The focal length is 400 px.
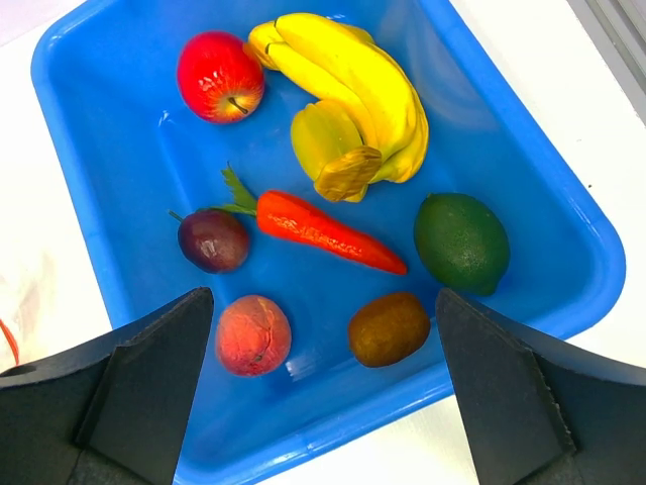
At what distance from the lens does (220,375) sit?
1.074ft

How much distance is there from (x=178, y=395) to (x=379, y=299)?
22.4cm

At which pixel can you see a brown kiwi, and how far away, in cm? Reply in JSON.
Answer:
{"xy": [388, 328], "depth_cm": 29.6}

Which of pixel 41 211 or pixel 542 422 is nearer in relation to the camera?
pixel 542 422

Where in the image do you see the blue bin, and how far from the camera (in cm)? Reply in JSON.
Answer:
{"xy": [101, 121], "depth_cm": 35.2}

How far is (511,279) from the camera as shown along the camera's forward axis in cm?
30.1

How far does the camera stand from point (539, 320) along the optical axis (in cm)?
21.9

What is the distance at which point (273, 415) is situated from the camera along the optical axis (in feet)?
1.012

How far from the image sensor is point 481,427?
10.8 centimetres

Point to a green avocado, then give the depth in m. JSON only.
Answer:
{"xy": [461, 243], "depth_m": 0.293}

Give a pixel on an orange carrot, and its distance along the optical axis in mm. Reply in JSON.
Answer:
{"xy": [328, 232], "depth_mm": 345}

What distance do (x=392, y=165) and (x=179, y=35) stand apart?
0.237m

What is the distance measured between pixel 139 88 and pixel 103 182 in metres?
0.133

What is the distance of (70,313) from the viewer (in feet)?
1.392

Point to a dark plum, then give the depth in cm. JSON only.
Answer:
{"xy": [212, 240], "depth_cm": 34.4}

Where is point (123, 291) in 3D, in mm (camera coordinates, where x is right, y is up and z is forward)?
(-144, -32, 278)

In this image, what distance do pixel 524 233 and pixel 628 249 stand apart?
0.125 m

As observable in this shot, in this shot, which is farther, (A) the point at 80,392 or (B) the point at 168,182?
(B) the point at 168,182

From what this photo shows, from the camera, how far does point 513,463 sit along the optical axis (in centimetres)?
9.0

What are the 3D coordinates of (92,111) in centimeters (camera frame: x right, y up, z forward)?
(-20.9, 12.1, 34.9)

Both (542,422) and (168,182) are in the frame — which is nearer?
(542,422)

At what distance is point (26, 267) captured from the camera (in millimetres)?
448

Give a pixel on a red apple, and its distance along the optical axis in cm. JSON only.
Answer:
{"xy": [220, 76], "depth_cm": 34.9}
